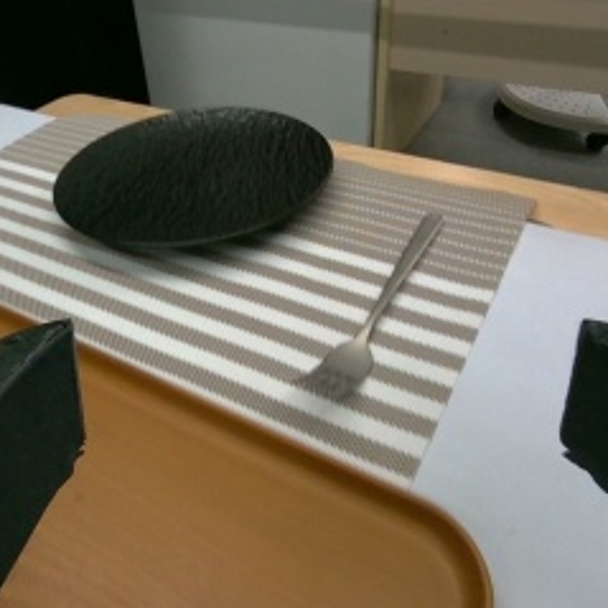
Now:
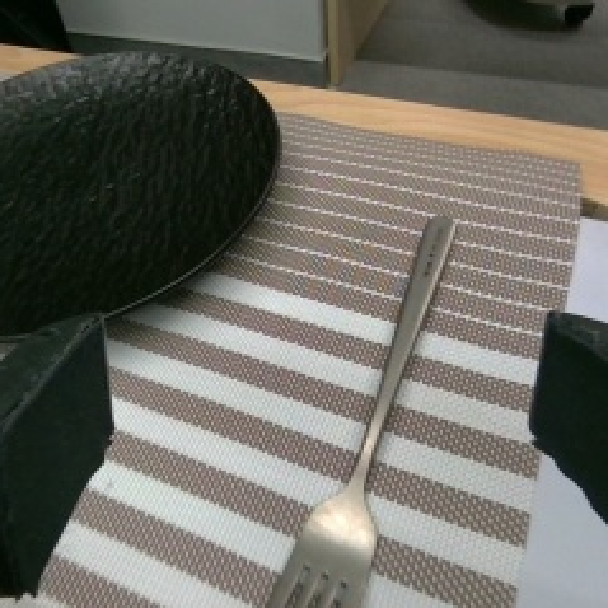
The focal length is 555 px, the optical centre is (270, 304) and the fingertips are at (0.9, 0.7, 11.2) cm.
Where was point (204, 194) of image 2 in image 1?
[280, 188]
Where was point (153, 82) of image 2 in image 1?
[250, 126]
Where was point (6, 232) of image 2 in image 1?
[148, 201]
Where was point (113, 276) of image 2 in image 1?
[220, 225]
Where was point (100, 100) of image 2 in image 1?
[212, 135]
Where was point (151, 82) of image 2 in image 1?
[248, 126]
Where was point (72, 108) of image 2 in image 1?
[192, 138]
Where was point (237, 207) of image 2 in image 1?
[303, 195]
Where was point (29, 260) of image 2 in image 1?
[163, 216]
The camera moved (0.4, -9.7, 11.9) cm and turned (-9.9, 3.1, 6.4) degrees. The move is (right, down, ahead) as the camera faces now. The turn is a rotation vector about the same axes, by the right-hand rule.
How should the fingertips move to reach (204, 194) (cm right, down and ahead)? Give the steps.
Same point in image 1: (280, 188)
Lens distortion: small
Without the rotation = (280, 188) rotated by (9.9, -3.1, -6.4) degrees = (230, 84)
Disparity in y = 84 − 194 = -110 px
Pixels from centre = 84 − 304 = -220 px
Depth = (focal length × move down − pixels from centre × move ahead) ÷ disparity = (555 × (-9.7) − (-220) × 11.9) ÷ (-110) = (-5383.5 − (-2618)) ÷ (-110) = -2765.5 ÷ (-110) = 25.1 cm
Right of the camera = (x − centre x) × depth ÷ focal length = (204 − 270) × 25.1 ÷ 555 = -3.0 cm
Down from the camera = (y − centre y) × depth ÷ focal length = (194 − 304) × 25.1 ÷ 555 = -5.0 cm
From the fingertips = (right, down, depth) − fingertips = (-3.0, -5.0, 25.1) − (0.9, 0.7, 11.2) = (-3.9, -5.7, 13.9) cm
Between the fingers? no
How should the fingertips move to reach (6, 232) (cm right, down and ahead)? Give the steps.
Same point in image 1: (148, 201)
Lens distortion: small
Without the rotation = (148, 201) rotated by (9.9, -3.1, -6.4) degrees = (92, 113)
Disparity in y = 113 − 232 = -119 px
Pixels from centre = 113 − 304 = -191 px
Depth = (focal length × move down − pixels from centre × move ahead) ÷ disparity = (555 × (-9.7) − (-191) × 11.9) ÷ (-119) = (-5383.5 − (-2272.9)) ÷ (-119) = -3110.6 ÷ (-119) = 26.1 cm
Right of the camera = (x − centre x) × depth ÷ focal length = (6 − 270) × 26.1 ÷ 555 = -12.4 cm
Down from the camera = (y − centre y) × depth ÷ focal length = (232 − 304) × 26.1 ÷ 555 = -3.4 cm
From the fingertips = (right, down, depth) − fingertips = (-12.4, -3.4, 26.1) − (0.9, 0.7, 11.2) = (-13.3, -4.1, 14.9) cm
Between the fingers? no
